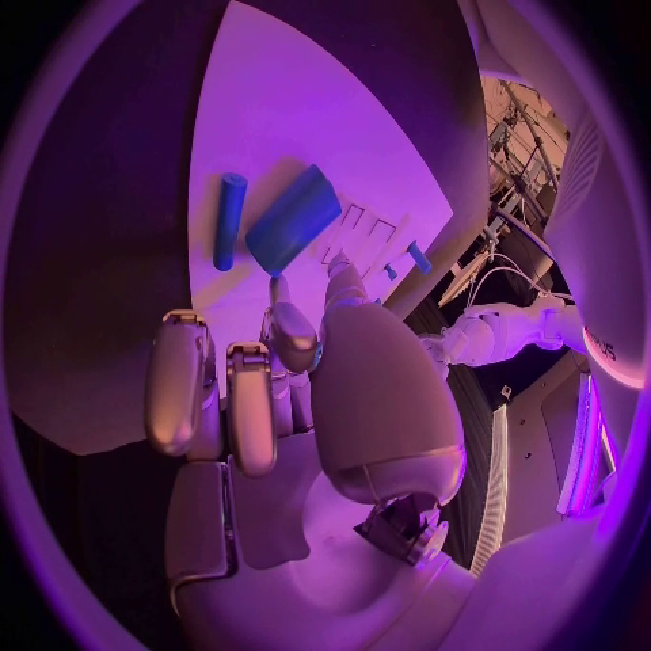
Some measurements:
[request] closer to camera: the surface at 190,171 or the surface at 299,225?
[reply] The surface at 190,171.
[request] Say the depth of the blue rod at pixel 228,221. Round it.
[reply] 9 cm.
[request] The surface at 318,271 or the blue block at pixel 292,219: which one is farther away from the camera?
[reply] The surface at 318,271.
